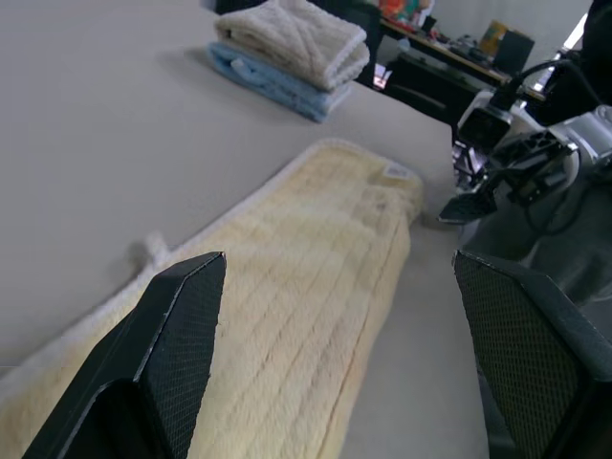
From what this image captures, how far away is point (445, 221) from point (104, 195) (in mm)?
294

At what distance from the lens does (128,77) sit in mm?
365

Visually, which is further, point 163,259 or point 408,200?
point 408,200

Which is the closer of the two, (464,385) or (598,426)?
(598,426)

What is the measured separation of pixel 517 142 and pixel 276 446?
1.004ft

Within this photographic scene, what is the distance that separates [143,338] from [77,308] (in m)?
0.136

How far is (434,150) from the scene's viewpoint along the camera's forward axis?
0.550 m

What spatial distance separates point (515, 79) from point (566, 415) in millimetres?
362

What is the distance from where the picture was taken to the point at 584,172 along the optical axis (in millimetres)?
312

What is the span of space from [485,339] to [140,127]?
0.990 feet

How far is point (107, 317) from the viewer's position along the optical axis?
0.174 m

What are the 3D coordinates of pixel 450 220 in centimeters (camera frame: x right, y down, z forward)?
(14.1, -1.2, 36.2)

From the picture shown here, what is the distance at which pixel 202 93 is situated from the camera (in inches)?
15.81

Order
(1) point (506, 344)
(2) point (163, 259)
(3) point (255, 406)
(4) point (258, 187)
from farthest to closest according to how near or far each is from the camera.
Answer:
(4) point (258, 187), (2) point (163, 259), (3) point (255, 406), (1) point (506, 344)

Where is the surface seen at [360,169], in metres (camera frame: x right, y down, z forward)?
(0.058, -0.067, 0.396)

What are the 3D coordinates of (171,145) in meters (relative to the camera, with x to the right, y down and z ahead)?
(-0.106, -0.070, 0.302)

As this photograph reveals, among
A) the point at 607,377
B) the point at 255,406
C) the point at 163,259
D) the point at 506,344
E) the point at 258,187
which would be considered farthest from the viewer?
the point at 258,187

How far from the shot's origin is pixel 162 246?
0.219 metres

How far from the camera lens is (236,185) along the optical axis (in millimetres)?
294

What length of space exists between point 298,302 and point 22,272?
5.37 inches

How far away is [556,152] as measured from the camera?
0.295m

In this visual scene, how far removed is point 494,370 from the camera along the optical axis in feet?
0.264

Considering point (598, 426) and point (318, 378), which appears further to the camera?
point (318, 378)
